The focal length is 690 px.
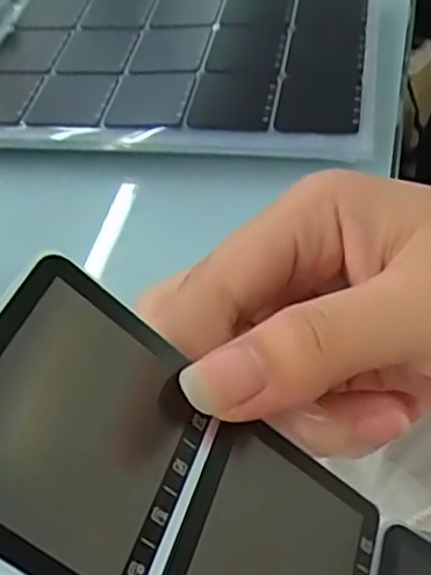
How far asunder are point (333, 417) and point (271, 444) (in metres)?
0.017

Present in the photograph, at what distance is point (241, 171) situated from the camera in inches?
16.16

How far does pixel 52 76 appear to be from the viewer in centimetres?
47.3

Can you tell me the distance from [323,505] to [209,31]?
0.411 meters

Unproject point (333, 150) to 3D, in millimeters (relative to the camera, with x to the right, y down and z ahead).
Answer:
(66, -76, 384)

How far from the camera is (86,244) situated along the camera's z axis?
46.1 cm

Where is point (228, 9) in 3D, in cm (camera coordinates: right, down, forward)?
(0.9, -19.9, 49.9)

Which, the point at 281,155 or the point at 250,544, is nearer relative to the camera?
the point at 250,544

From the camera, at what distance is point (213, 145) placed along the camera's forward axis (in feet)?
1.334

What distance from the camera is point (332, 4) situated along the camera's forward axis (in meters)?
0.496

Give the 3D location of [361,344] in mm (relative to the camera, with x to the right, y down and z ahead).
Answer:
(32, 12, 150)

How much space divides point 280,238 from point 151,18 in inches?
15.43

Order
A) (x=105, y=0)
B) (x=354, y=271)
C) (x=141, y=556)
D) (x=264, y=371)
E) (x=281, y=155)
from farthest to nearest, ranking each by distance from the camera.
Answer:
(x=105, y=0), (x=281, y=155), (x=354, y=271), (x=264, y=371), (x=141, y=556)

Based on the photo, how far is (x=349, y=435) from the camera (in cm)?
16.5

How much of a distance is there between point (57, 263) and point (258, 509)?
0.226 ft

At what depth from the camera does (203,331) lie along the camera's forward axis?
0.155 m

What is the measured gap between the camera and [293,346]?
0.489ft

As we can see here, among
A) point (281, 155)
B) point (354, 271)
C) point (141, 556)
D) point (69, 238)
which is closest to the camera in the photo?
point (141, 556)

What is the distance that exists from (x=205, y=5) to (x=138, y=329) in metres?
0.419

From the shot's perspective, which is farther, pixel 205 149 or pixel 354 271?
pixel 205 149

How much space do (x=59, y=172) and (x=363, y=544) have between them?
337 mm

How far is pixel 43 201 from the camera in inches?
17.75

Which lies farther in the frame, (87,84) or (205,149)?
(87,84)
